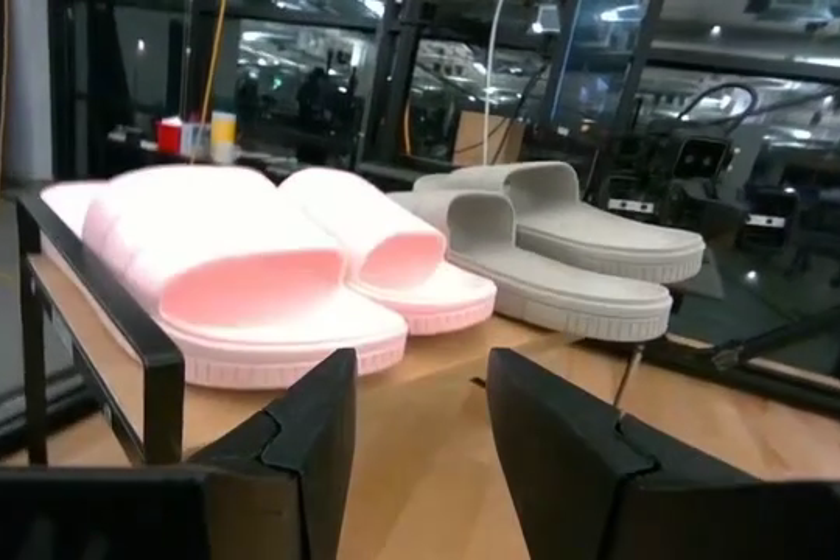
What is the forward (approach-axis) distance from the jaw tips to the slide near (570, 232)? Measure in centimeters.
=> roughly 27.2 cm
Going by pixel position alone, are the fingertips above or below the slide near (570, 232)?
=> below
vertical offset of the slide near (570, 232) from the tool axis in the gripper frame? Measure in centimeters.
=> down 3.6 cm
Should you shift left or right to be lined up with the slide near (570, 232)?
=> right
